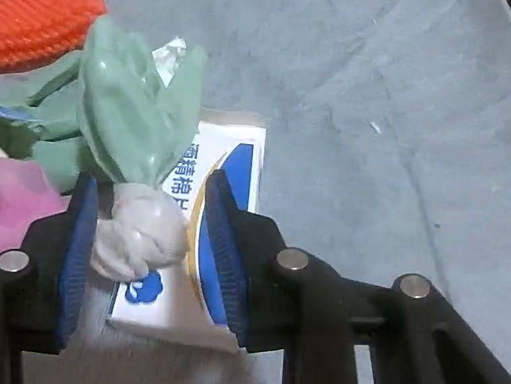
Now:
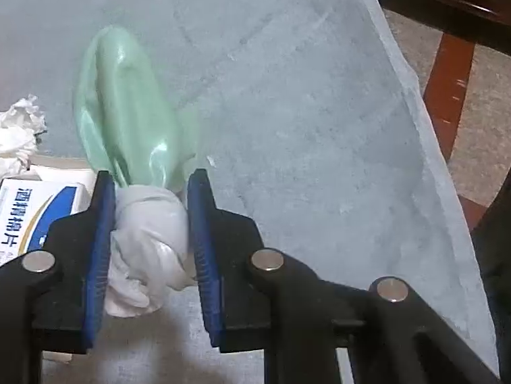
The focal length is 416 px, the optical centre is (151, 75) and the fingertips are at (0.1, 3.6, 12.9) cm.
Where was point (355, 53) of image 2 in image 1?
[487, 38]
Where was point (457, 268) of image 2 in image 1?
out of view
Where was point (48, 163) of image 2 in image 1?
[204, 117]
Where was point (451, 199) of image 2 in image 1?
out of view
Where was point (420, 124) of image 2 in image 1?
out of view
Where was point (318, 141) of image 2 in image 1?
[461, 119]
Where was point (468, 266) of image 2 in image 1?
out of view
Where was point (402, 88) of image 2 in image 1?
out of view
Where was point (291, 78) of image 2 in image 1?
[430, 53]
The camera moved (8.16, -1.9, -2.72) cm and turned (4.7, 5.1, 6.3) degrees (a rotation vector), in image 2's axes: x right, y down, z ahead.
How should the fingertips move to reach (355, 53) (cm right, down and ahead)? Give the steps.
Same point in image 1: (487, 38)
Lens distortion: too large to triangulate
Estimated depth ≈ 31.1 cm
Right of the camera ≈ 16.7 cm
Down from the camera ≈ -1.8 cm
From the fingertips = (right, down, depth) - fingertips = (16.7, -1.8, 31.1) - (0.1, 3.6, 12.9) = (16.6, -5.4, 18.2) cm
Is that point where the fingertips would close? no
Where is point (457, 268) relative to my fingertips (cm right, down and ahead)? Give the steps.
Same point in image 1: out of view, so can't triangulate
Estimated depth ≈ 16.5 cm
Right of the camera ≈ 17.0 cm
Down from the camera ≈ 10.7 cm
From the fingertips = (right, down, depth) - fingertips = (17.0, 10.7, 16.5) - (0.1, 3.6, 12.9) = (16.9, 7.1, 3.6) cm
Is that point where the fingertips would close? no
